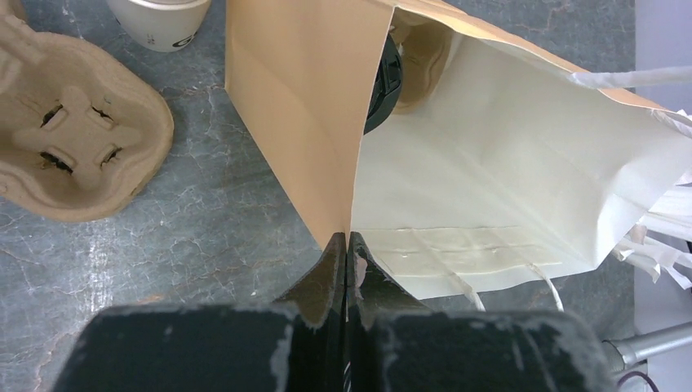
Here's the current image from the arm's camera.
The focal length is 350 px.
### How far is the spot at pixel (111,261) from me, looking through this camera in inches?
11.4

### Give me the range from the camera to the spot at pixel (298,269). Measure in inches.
14.3

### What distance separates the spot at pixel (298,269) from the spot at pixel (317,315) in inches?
12.0

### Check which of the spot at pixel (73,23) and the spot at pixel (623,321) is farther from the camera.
spot at pixel (623,321)

